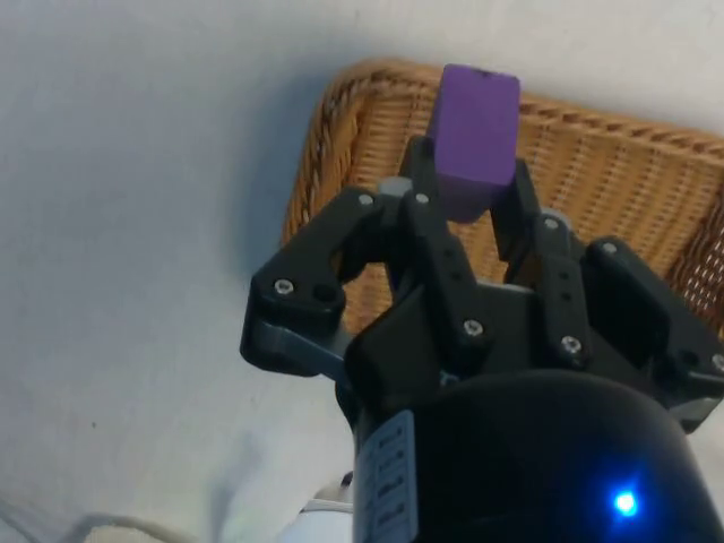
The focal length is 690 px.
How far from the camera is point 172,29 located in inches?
14.63

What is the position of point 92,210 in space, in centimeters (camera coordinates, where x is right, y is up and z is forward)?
(-17.3, 4.6, 44.0)

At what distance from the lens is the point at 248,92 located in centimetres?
39.5

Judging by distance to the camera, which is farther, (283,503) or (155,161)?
(283,503)

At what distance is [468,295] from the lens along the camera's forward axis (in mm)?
147

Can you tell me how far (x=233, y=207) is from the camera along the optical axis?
0.443 m

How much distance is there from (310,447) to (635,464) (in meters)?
0.510

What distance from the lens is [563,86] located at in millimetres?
402

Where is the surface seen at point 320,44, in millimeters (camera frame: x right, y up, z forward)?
(-24, 131, 380)

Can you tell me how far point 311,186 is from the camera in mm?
365

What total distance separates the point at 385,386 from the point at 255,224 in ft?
1.096

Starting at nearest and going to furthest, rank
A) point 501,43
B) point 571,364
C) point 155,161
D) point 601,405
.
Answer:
point 601,405, point 571,364, point 501,43, point 155,161

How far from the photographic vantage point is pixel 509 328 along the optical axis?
147 mm

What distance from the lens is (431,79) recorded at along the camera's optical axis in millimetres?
329

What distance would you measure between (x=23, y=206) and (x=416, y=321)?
0.369 meters

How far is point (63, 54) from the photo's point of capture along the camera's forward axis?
1.239 feet

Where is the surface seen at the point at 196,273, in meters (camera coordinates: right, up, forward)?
(-0.116, 0.007, 0.474)

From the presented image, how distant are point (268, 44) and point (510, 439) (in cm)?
32.1

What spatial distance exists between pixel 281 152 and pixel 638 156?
0.218 meters

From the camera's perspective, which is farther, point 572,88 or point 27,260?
point 27,260

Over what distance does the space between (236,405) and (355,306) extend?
0.537 feet

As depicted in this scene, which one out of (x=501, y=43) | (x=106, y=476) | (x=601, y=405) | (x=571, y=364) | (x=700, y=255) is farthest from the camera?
(x=106, y=476)

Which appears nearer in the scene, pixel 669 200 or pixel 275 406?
pixel 669 200
